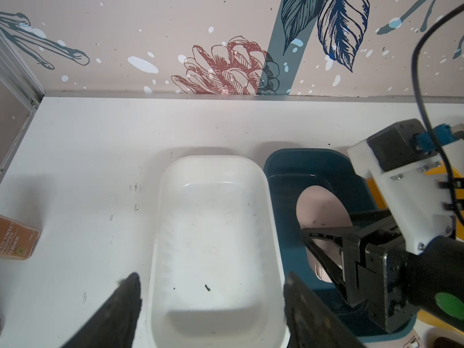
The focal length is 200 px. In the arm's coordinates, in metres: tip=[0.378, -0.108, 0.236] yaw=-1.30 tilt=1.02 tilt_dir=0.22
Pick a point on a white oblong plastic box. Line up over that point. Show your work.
White oblong plastic box: pixel (217, 295)
Where the gripper would land: (198, 292)
Gap right in the image: about 0.027 m
Gap up in the image: about -0.003 m
Image right, in the arm's axes = (cos(yaw), sin(yaw)) = (cos(-1.30), sin(-1.30)) = (0.267, -0.964)
Image up, in the arm's axes = (-sin(yaw), cos(yaw)) = (0.964, 0.267)
Move = gap right * image right + gap up * image up = 0.027 * (0.267, -0.964) + (-0.003) * (0.964, 0.267) = (0.004, -0.027) m
Target = tip + move = (0.378, -0.108) + (0.004, -0.027) = (0.382, -0.135) m
Length of the move = sqrt(0.004^2 + (-0.027)^2) = 0.027 m
Lined up already (within 0.02 m)? 0.027 >= 0.02, so no
